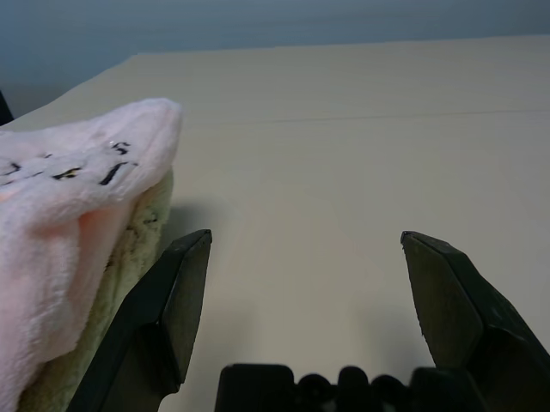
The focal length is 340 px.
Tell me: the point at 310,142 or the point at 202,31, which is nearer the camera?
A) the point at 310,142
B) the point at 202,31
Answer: A)
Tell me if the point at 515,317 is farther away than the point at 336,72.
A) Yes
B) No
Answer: B)
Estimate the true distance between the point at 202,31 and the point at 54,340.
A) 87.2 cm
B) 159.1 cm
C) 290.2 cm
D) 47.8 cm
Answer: A)
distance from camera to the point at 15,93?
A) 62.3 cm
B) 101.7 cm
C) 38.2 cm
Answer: B)
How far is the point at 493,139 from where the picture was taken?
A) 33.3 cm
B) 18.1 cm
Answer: A)
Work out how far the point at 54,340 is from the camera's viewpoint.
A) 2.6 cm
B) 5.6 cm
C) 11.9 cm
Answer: C)
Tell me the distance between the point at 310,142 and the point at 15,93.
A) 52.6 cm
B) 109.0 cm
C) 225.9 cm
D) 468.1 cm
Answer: B)
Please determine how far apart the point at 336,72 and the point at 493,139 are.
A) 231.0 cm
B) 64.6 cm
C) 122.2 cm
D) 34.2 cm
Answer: D)
